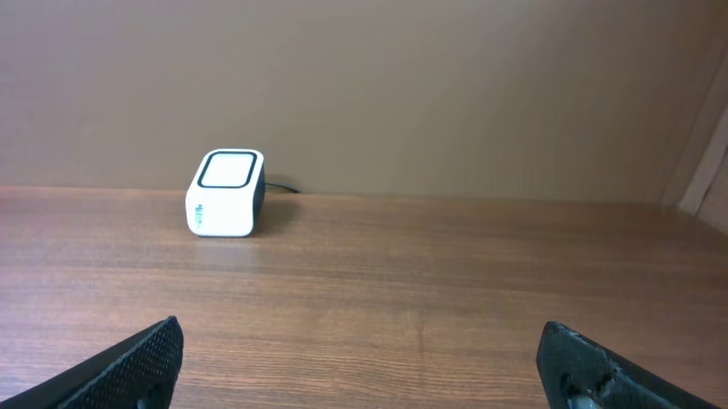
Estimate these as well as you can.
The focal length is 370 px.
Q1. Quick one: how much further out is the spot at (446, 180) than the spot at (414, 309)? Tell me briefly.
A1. The spot at (446, 180) is farther from the camera than the spot at (414, 309) by 255 millimetres.

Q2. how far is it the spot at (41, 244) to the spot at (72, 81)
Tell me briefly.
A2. The straight-line distance between the spot at (41, 244) and the spot at (72, 81) is 269 millimetres.

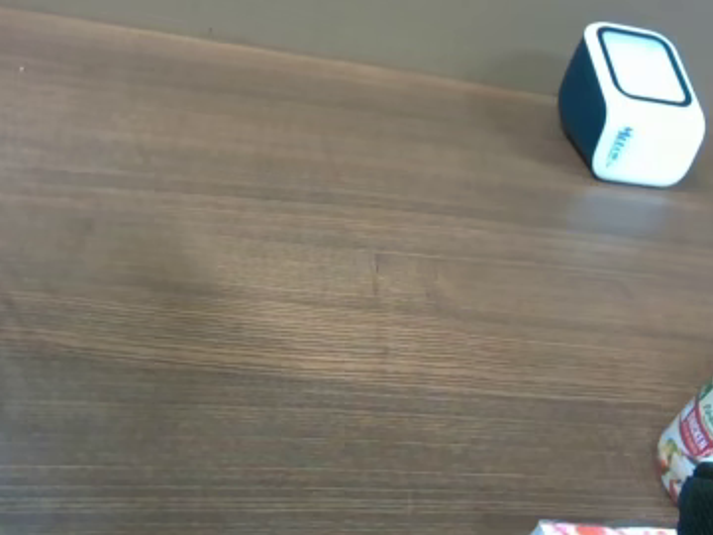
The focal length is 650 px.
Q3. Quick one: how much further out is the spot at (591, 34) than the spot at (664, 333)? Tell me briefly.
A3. The spot at (591, 34) is farther from the camera than the spot at (664, 333) by 148 millimetres.

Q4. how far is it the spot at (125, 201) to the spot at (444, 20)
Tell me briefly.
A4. The straight-line distance between the spot at (125, 201) and the spot at (444, 20) is 350 millimetres.

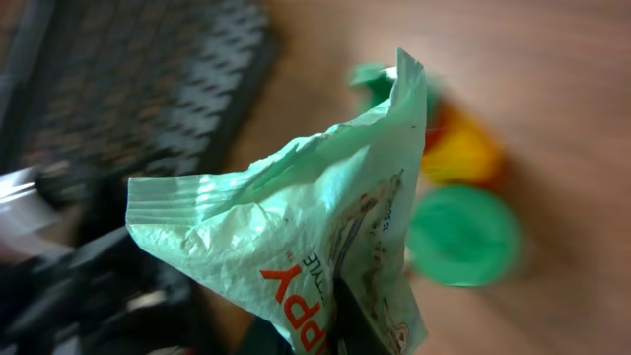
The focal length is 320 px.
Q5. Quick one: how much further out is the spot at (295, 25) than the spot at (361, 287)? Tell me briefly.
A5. The spot at (295, 25) is farther from the camera than the spot at (361, 287) by 390 millimetres.

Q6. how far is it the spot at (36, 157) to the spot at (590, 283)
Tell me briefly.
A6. The straight-line distance between the spot at (36, 157) and the spot at (590, 283) is 529 millimetres.

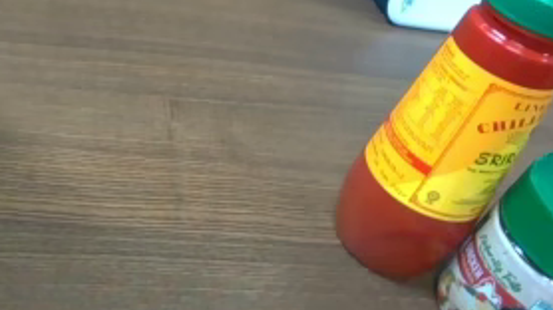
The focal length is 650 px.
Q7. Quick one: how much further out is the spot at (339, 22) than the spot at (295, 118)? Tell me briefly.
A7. The spot at (339, 22) is farther from the camera than the spot at (295, 118) by 107 millimetres.

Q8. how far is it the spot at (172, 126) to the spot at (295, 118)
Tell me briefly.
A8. The straight-line distance between the spot at (172, 126) and the spot at (295, 118) is 84 millimetres.

